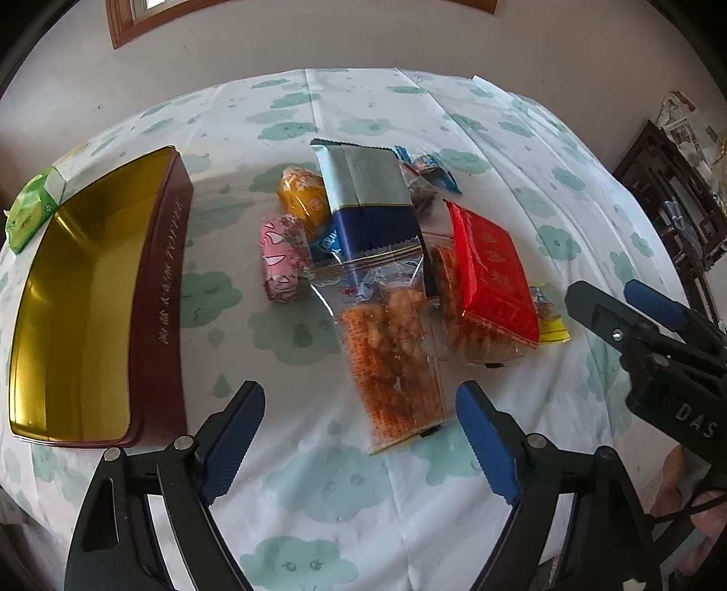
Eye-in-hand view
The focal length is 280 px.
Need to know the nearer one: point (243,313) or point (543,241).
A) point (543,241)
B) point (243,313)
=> B
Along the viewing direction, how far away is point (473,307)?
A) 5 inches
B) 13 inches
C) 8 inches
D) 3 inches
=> A
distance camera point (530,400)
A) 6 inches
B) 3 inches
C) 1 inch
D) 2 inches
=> A
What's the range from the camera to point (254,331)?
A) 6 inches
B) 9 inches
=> A
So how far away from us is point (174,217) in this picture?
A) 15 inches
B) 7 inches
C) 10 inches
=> B
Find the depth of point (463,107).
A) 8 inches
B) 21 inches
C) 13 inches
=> C
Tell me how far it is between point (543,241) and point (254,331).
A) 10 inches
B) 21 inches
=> A
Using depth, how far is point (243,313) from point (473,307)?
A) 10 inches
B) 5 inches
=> B
